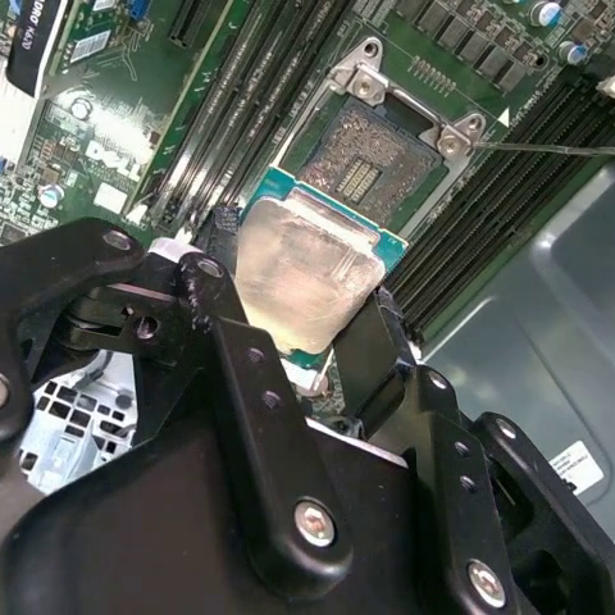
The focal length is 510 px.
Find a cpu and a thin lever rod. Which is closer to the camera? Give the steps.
Cpu: pixel (303, 276), depth ≈ 14.3 cm
Thin lever rod: pixel (547, 149), depth ≈ 21.8 cm
Comparison: 14.3 < 21.8
Closer to the camera: cpu
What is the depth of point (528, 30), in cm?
19.7
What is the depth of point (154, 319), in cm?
10.7
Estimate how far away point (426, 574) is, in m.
0.069
